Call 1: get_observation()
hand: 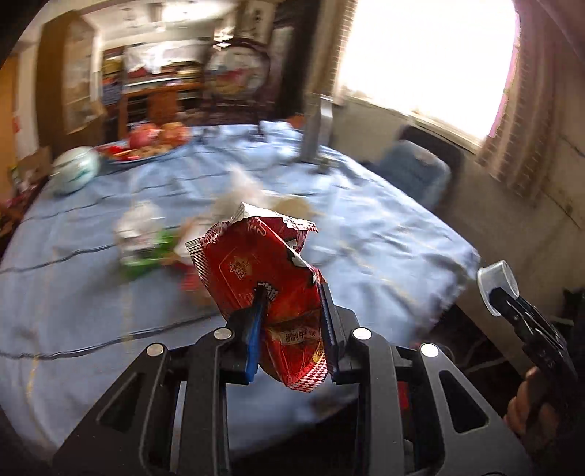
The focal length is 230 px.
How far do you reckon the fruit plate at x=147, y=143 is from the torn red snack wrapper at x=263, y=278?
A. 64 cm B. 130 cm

A

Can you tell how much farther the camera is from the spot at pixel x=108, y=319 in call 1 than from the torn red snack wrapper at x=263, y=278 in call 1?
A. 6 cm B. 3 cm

A

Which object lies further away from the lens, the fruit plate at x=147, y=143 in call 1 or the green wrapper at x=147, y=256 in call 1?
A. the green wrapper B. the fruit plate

B

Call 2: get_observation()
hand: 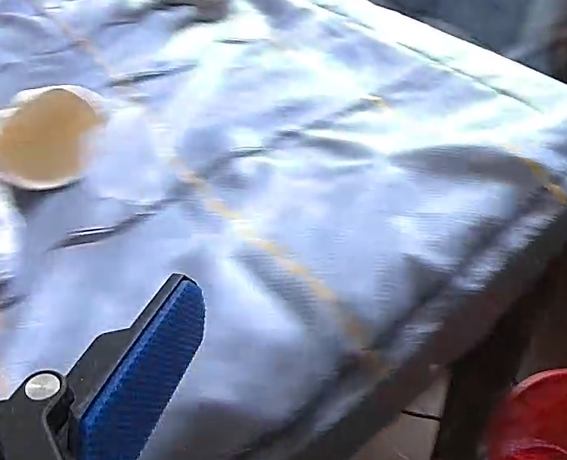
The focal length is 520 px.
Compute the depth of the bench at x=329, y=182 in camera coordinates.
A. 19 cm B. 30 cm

B

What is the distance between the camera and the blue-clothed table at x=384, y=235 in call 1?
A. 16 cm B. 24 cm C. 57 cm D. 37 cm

D

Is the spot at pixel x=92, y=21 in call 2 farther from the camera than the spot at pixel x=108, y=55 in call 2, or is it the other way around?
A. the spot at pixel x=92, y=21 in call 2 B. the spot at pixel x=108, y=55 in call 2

A

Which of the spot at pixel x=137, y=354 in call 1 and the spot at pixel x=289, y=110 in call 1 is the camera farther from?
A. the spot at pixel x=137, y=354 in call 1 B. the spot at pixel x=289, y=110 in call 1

B

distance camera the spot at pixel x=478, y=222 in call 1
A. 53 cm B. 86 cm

B

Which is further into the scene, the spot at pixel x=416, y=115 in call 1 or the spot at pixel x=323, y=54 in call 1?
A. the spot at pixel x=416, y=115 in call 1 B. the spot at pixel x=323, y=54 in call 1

B

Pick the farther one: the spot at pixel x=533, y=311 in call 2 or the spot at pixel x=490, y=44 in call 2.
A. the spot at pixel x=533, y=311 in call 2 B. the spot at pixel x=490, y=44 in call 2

B

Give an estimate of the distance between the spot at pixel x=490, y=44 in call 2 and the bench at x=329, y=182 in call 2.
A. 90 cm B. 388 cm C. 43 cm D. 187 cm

A

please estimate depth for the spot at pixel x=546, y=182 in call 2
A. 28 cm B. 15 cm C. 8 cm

A

